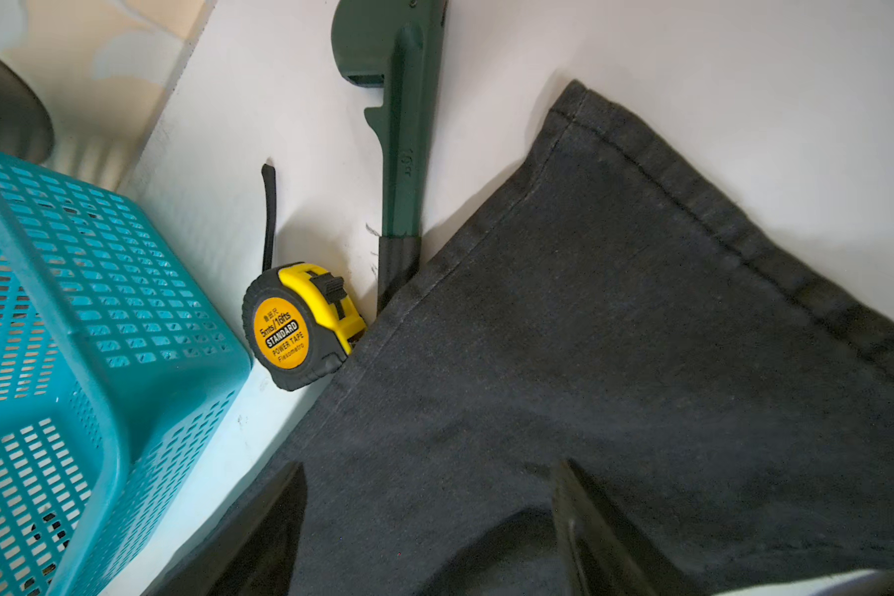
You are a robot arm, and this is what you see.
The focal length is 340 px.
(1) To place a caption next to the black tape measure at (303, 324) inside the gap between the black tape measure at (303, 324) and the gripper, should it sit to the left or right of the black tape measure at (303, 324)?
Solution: Right
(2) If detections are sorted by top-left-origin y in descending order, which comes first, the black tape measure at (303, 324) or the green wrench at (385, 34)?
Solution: The black tape measure
